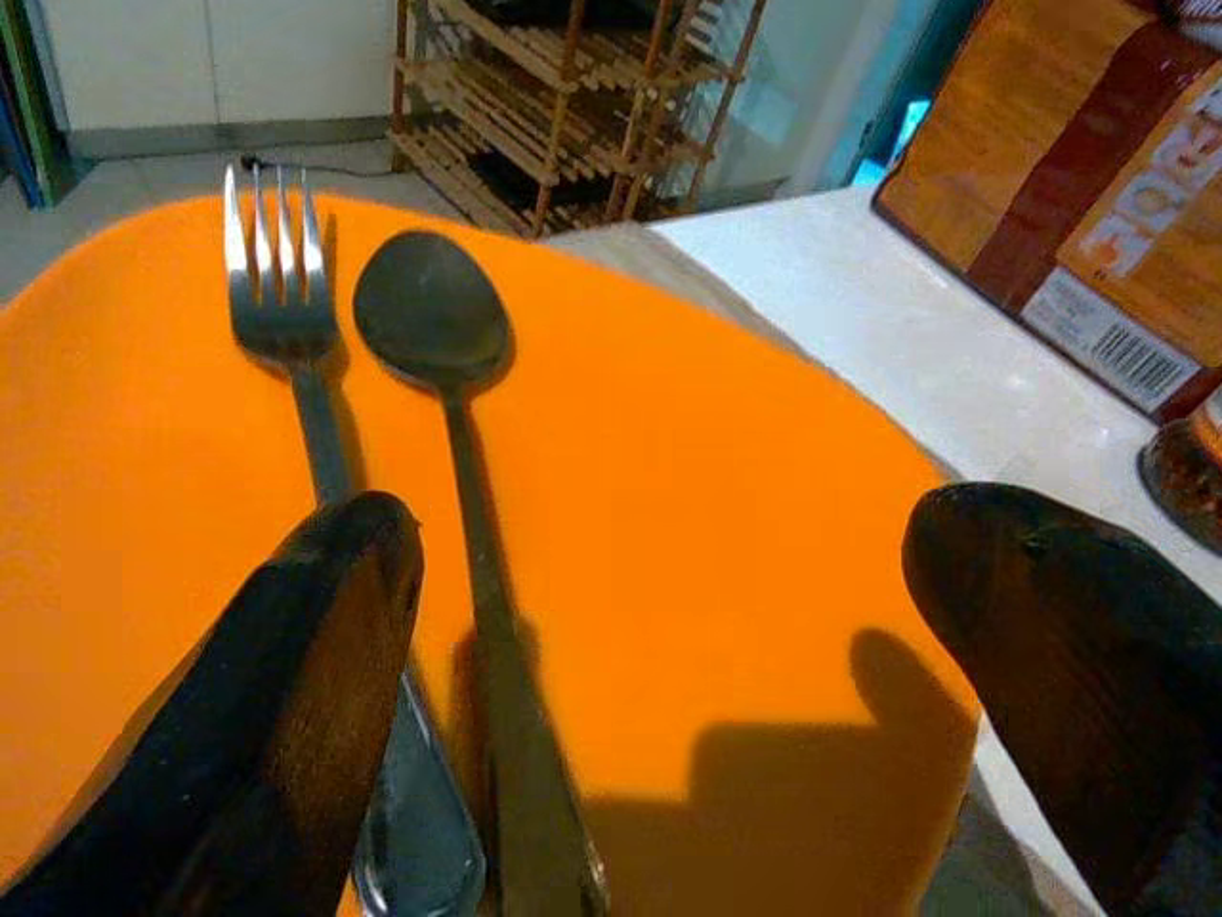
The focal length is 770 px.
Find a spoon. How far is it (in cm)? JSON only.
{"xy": [430, 314], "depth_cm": 20.5}
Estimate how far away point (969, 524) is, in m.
0.089
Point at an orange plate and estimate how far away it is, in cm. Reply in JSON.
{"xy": [760, 711], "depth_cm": 14.9}
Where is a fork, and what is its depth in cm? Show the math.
Position in the image: (281, 316)
Edge pixels: (237, 339), (337, 329)
Size in the image = √((337 - 237)² + (339 - 329)²) = 100 px
Physical size ≈ 2.3 cm
Distance = focal length · physical size / size in the image = 770 · 2.3 / 100 = 17.7 cm
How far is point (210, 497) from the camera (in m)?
0.155
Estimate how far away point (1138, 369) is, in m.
0.293
